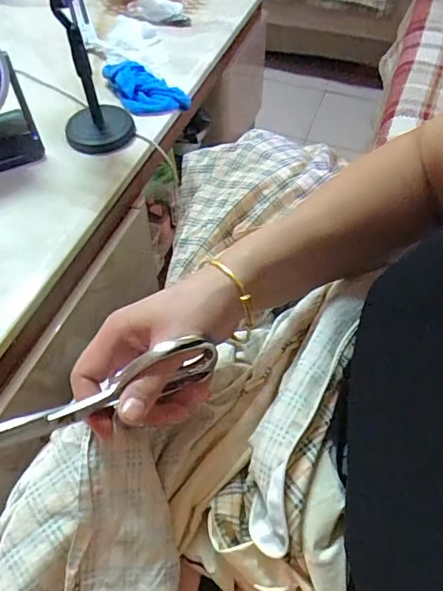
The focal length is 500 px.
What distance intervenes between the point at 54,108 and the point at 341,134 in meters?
1.128

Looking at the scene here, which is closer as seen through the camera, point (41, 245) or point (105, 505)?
point (105, 505)

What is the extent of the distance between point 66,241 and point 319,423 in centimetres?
49.2

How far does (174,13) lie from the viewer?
3.514 ft

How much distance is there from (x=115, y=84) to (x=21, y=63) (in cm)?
27.9

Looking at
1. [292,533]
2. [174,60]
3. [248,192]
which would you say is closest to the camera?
[292,533]

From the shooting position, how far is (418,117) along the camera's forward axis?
38.94 inches

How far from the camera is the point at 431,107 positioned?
999mm

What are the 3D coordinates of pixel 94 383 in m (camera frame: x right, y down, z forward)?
(-0.086, 0.060, 0.341)

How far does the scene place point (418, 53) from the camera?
1.169m

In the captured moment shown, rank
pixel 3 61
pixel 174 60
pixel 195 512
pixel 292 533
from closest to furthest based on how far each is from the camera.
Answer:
1. pixel 292 533
2. pixel 195 512
3. pixel 3 61
4. pixel 174 60

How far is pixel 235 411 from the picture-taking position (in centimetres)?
39.8

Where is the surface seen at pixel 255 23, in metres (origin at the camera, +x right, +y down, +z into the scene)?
(0.087, -0.689, 1.245)

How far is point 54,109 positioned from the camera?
93.0 cm

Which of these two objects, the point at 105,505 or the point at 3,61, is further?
the point at 3,61

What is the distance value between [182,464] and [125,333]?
113 millimetres

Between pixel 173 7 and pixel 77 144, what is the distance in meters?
0.492

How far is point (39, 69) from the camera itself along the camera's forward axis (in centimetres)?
100.0

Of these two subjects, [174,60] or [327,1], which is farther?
[327,1]

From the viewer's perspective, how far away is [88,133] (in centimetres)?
78.0

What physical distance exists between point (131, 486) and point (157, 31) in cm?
96.6

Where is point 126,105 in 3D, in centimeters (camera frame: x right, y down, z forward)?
(-16.3, -32.7, 85.5)

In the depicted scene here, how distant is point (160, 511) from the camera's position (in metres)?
0.354
